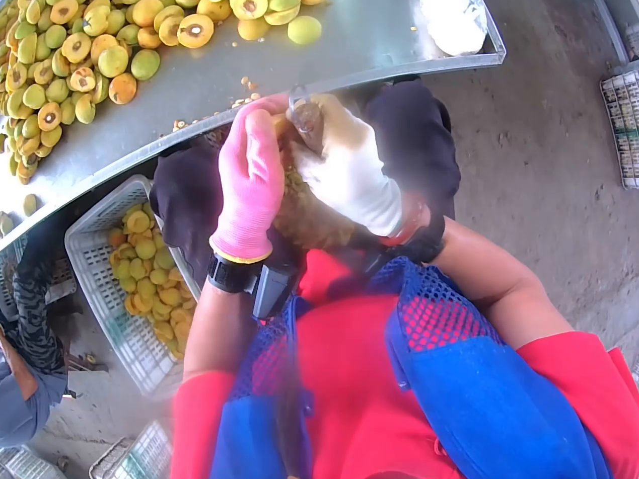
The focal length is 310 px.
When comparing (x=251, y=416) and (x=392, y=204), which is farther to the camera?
(x=392, y=204)

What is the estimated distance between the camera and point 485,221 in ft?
2.894

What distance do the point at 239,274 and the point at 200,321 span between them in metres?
0.084

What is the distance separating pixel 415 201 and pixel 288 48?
0.382 m

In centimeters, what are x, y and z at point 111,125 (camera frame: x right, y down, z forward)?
(-44.9, -23.2, 51.3)

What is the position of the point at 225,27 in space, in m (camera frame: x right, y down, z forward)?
(-0.190, -0.396, 0.465)

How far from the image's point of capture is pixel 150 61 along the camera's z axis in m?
0.462

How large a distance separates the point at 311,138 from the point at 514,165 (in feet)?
3.083

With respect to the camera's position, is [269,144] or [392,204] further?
[392,204]

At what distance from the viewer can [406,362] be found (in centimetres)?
19.9

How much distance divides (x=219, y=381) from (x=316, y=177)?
21.0 cm

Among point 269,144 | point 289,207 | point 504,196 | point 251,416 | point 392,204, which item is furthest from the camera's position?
point 504,196

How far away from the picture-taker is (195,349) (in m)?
0.335

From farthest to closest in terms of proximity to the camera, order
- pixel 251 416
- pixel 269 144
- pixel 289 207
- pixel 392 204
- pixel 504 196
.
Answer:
pixel 504 196, pixel 289 207, pixel 392 204, pixel 269 144, pixel 251 416

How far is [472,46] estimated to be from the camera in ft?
1.400

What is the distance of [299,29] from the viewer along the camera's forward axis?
0.454 m

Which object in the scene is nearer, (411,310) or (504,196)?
(411,310)

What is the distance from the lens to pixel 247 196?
0.884 feet

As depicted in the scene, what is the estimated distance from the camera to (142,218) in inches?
31.18

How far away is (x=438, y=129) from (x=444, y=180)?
7.7 cm

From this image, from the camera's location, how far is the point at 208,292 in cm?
32.3

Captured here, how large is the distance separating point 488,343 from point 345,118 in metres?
0.212

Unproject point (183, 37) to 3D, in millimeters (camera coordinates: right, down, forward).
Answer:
(-264, -365, 439)
